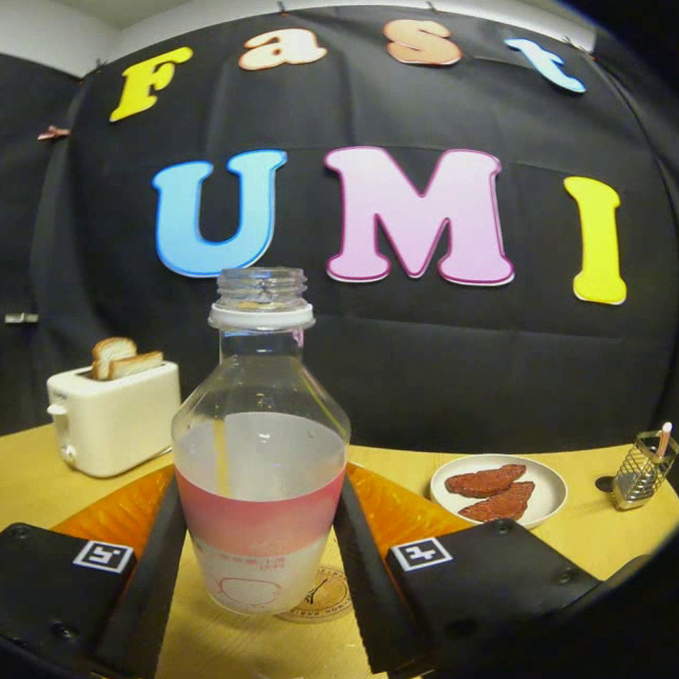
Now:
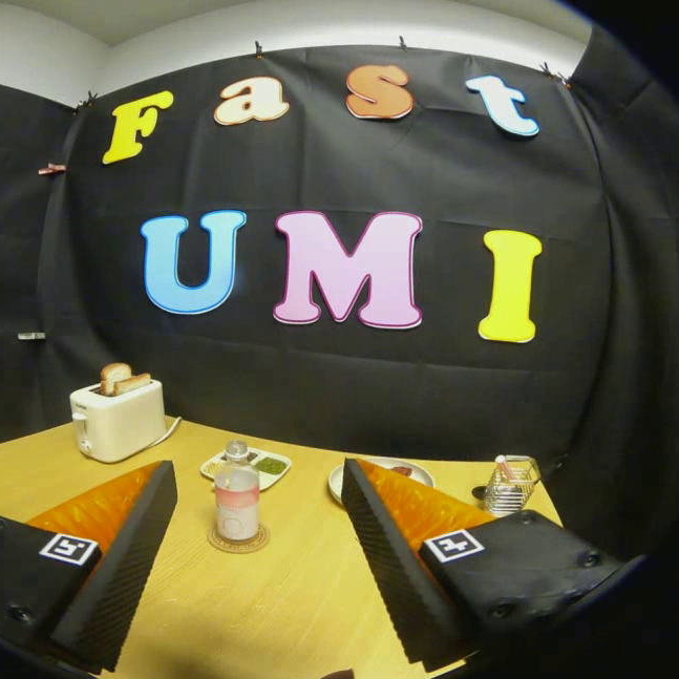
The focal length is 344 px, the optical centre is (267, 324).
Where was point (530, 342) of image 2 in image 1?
[622, 304]
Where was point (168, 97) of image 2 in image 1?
[186, 52]
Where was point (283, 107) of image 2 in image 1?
[319, 51]
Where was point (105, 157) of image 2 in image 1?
[113, 115]
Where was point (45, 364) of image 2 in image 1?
[37, 355]
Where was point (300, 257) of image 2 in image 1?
[360, 198]
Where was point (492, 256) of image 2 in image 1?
[576, 203]
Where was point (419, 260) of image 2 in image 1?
[502, 203]
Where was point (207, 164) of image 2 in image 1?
[233, 108]
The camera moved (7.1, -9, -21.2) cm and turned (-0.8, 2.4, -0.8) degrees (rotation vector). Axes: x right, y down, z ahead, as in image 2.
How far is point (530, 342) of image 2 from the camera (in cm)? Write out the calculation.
Match in image 1: (622, 304)
Lens distortion: too large to triangulate
Estimated depth ≈ 64.2 cm
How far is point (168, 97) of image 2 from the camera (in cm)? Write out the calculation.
Match in image 1: (186, 52)
Lens distortion: too large to triangulate
Estimated depth ≈ 91.1 cm
